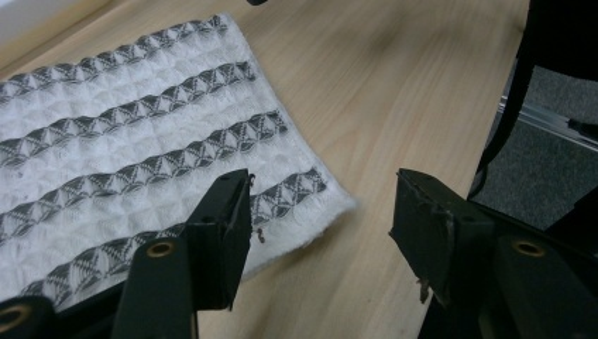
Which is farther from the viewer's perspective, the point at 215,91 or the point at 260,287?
the point at 215,91

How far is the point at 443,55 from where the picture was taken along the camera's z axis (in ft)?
0.601

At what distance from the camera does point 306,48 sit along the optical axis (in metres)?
0.181

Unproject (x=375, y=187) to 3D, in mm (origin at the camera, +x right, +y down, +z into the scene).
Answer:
(36, 8, 139)

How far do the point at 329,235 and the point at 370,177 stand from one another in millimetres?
34

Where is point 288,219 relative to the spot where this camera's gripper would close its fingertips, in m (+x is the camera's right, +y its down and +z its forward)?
(-0.014, 0.014, 0.010)

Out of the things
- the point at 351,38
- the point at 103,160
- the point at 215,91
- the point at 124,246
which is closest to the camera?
the point at 124,246

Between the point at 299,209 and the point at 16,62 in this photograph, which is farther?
the point at 16,62

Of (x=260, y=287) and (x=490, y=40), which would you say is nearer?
(x=260, y=287)

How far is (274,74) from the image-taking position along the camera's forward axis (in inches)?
6.66

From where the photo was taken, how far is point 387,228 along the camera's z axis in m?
0.130

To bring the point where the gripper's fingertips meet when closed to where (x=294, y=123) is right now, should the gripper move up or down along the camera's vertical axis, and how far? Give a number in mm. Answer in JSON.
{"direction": "up", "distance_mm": 29}

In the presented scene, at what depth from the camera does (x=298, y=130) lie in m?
0.151

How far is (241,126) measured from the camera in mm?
144

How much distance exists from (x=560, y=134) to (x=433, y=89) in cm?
123.4

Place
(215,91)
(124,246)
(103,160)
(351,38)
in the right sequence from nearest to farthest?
(124,246), (103,160), (215,91), (351,38)

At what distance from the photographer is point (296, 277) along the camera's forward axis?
0.118 meters

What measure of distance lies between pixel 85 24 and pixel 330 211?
18.4cm

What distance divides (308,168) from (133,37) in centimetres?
13.3

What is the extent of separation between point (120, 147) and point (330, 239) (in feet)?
0.329

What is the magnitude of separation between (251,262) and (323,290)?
29 millimetres

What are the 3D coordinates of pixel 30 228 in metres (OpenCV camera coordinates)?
(-0.101, 0.022, 0.115)

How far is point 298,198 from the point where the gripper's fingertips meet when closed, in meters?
0.020

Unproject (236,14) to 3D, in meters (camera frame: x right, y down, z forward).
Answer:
(-0.039, -0.098, 0.194)

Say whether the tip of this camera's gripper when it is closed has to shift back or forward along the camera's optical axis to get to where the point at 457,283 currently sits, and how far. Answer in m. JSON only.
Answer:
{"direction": "back", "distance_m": 0.044}

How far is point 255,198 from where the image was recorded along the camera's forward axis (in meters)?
0.127

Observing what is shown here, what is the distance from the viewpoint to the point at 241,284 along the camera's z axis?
0.115 meters
